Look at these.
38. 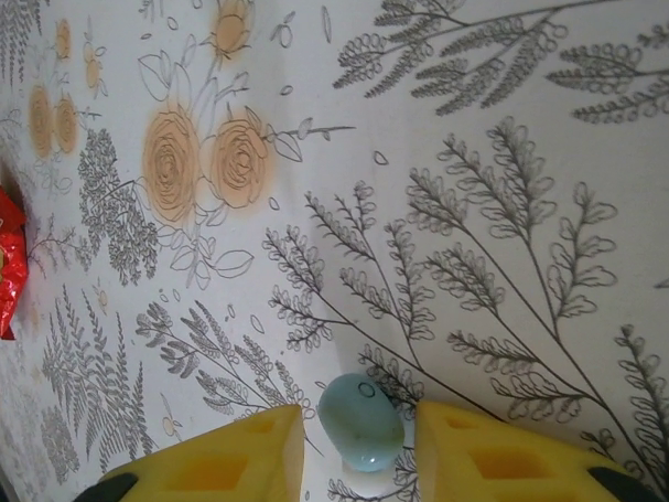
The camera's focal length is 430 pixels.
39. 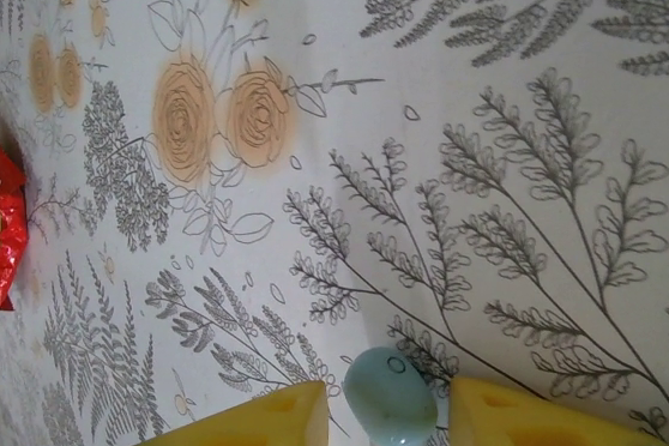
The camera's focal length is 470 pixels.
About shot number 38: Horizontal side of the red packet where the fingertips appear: right
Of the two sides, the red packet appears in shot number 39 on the left.
